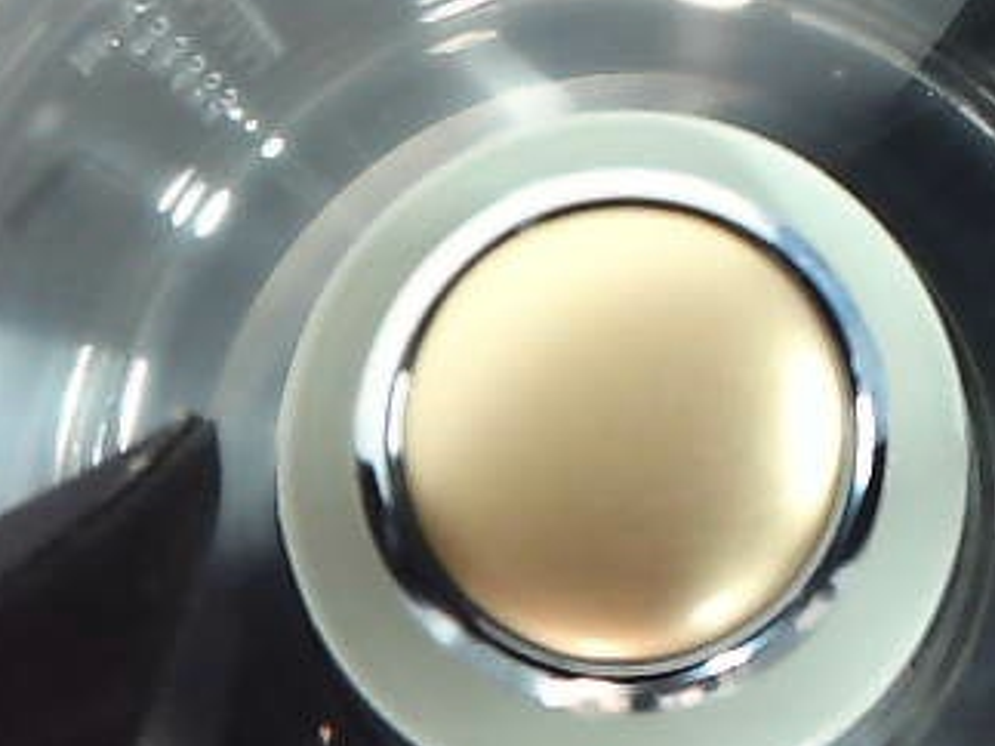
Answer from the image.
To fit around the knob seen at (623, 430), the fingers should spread 4.0 centimeters.
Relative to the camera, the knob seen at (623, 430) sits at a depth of 12.4 centimeters.
